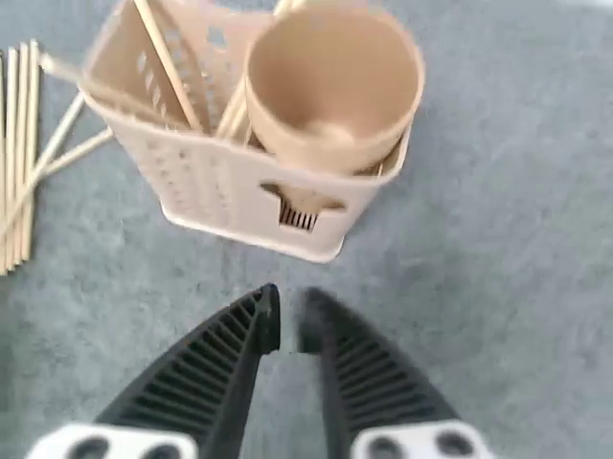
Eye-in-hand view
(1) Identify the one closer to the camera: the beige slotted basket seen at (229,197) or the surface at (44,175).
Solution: The beige slotted basket seen at (229,197)
